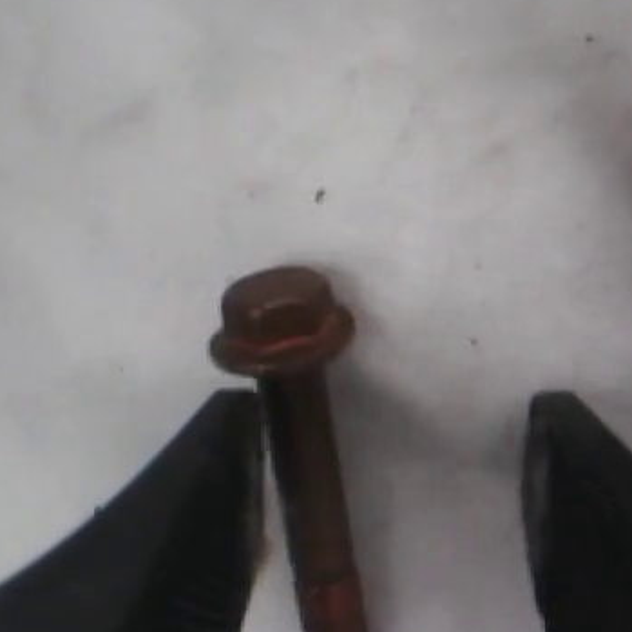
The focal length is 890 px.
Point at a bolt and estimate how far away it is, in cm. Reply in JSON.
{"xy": [294, 413], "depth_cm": 12.5}
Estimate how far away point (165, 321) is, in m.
0.14
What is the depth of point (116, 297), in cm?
14.3
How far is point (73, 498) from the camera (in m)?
0.15
